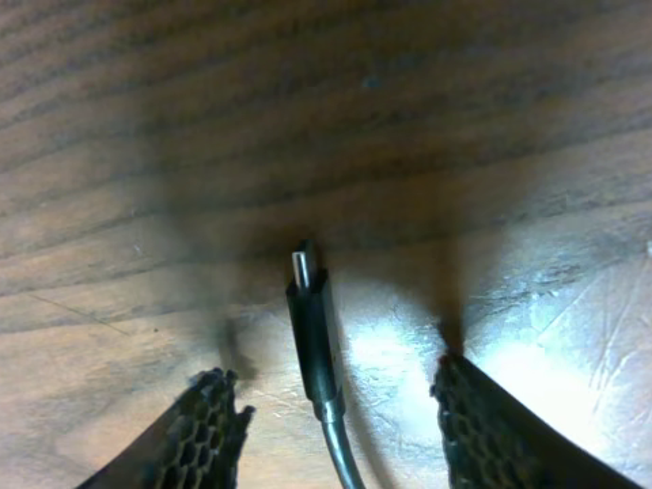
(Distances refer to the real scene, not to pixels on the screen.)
Operator: What is the distance between the spot at pixel (109, 238) and the spot at pixel (307, 83), measured point to point? Answer in a sentence.
Robot: The distance from the spot at pixel (109, 238) to the spot at pixel (307, 83) is 1.9 inches.
Operator: Calculate the distance from the spot at pixel (332, 241) to the spot at pixel (107, 194). Answer in a sentence.
Robot: The straight-line distance between the spot at pixel (332, 241) and the spot at pixel (107, 194) is 1.6 inches.
Operator: How far do you reckon the spot at pixel (127, 224) is from the spot at pixel (162, 450)? Answer in a sentence.
Robot: The estimated distance from the spot at pixel (162, 450) to the spot at pixel (127, 224) is 1.6 inches.
